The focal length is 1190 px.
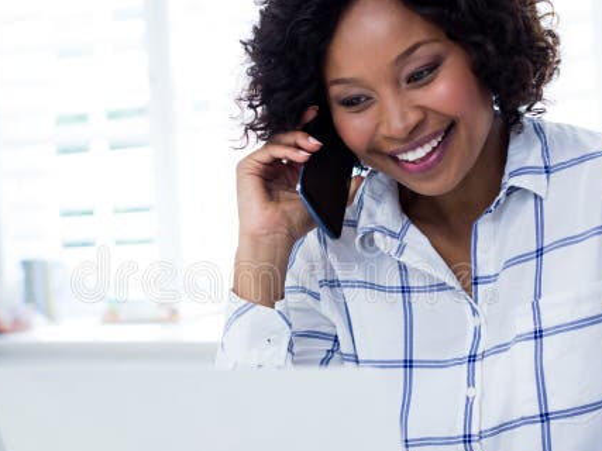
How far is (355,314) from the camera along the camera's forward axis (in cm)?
141

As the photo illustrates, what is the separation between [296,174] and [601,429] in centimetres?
52

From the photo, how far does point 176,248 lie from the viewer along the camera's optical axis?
11.2 ft

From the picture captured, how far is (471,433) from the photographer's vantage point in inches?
51.0

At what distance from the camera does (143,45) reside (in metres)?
3.42

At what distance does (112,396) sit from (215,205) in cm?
261

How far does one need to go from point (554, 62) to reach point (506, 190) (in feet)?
0.72

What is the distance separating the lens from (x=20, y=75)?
3.60 m

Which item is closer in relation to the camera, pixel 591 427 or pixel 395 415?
pixel 395 415

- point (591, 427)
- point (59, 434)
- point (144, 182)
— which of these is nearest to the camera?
point (59, 434)

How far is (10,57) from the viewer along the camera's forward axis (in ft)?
11.9

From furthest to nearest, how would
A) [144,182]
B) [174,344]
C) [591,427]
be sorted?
[144,182] > [174,344] > [591,427]

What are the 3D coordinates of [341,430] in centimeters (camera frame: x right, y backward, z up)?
(3, -73, -13)

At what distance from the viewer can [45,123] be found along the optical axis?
3.59 metres

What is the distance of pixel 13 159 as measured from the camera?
3633 millimetres

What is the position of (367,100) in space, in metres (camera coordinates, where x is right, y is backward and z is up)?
(0.08, -1.36, 0.14)

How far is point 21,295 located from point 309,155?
239 cm

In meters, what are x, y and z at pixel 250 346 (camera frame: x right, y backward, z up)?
(-0.06, -1.41, -0.14)

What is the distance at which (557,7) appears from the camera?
292 centimetres

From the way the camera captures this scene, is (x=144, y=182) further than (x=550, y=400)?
Yes

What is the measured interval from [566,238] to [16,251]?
2626 mm

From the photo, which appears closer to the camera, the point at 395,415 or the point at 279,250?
the point at 395,415

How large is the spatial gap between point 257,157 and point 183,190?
1.90 meters
